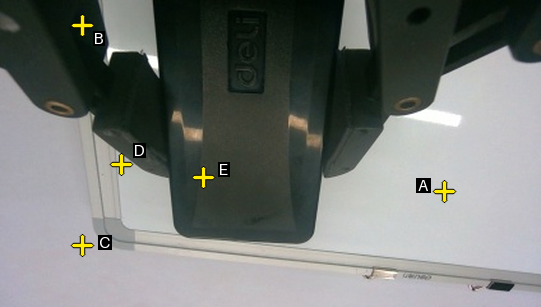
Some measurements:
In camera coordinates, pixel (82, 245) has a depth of 200 millimetres.
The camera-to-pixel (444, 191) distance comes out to 176 millimetres.
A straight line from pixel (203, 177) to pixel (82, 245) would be 173 millimetres long.
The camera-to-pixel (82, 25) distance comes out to 61 millimetres.
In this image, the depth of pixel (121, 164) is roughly 162 millimetres.
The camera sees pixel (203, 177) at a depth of 87 millimetres.
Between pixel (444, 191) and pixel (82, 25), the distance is 198 millimetres.
